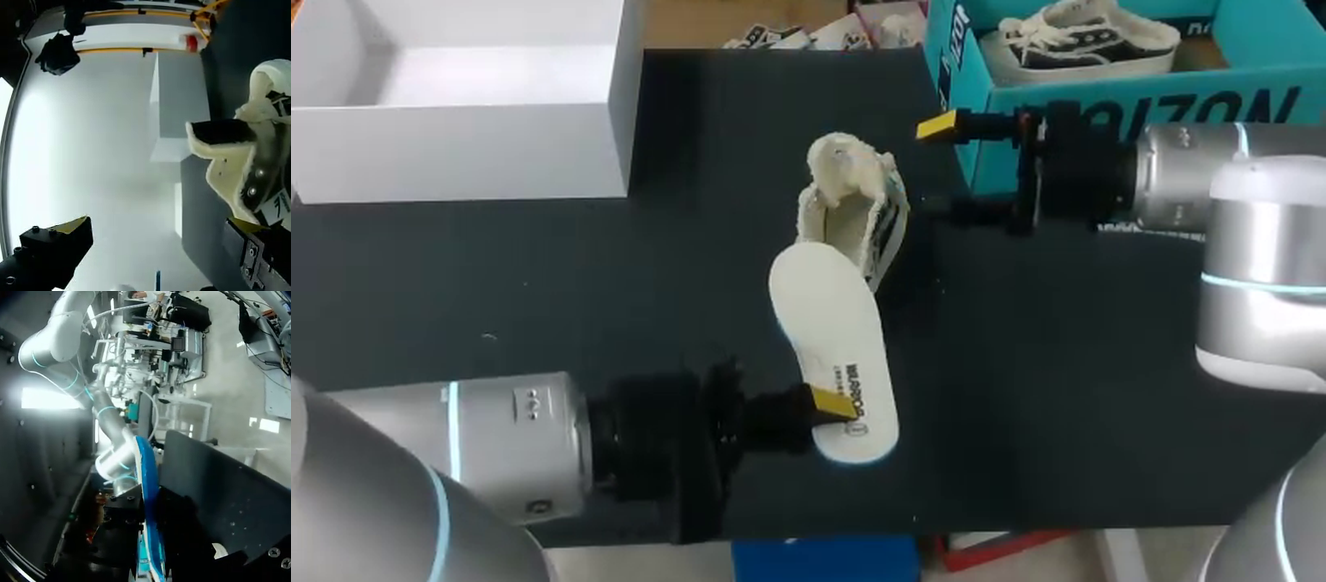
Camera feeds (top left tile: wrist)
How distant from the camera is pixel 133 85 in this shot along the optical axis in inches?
71.78

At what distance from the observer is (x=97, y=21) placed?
1.791 m

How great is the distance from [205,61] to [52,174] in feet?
5.285

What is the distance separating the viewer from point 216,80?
413 millimetres

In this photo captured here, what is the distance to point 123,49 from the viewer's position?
1.360 metres

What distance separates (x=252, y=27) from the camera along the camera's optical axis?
9.13 inches

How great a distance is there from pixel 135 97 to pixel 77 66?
0.861 m

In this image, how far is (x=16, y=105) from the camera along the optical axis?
179.6cm

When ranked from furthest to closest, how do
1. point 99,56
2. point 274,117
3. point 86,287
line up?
point 99,56
point 86,287
point 274,117

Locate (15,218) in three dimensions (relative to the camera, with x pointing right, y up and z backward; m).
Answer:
(-1.419, -0.740, -1.446)

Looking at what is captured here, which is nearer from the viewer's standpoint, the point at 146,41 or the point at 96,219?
the point at 96,219

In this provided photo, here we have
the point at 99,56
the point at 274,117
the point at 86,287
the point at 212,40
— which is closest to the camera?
the point at 274,117

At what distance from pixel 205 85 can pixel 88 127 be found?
139.6 cm

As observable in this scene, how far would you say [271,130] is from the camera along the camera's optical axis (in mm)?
139

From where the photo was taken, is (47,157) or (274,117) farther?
(47,157)

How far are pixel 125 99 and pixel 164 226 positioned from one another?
1.256 m

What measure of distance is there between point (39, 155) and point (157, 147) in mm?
1551

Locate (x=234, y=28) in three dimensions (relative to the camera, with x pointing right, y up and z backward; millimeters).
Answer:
(183, 257, -296)

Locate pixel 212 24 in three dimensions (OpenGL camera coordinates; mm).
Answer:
(766, 1482, -1716)

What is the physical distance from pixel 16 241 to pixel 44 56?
1855 millimetres

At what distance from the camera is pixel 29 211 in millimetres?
1466

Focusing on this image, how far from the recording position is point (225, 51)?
0.353 meters

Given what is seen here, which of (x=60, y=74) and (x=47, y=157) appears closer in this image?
(x=60, y=74)
